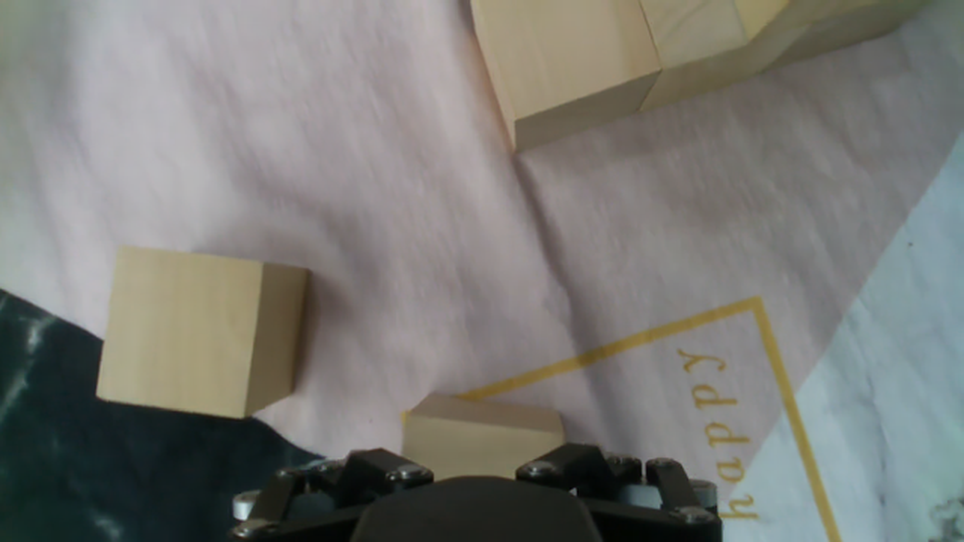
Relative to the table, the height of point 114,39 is 0.0 inches.
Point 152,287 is 2.2 inches above the table.
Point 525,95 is 2.2 inches above the table.
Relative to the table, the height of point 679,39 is 2.3 inches.
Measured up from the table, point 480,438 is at 2.3 inches.
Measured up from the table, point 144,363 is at 2.3 inches.
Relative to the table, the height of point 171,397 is 2.3 inches.
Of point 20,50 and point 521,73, point 20,50 is lower.
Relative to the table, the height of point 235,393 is 2.3 inches.
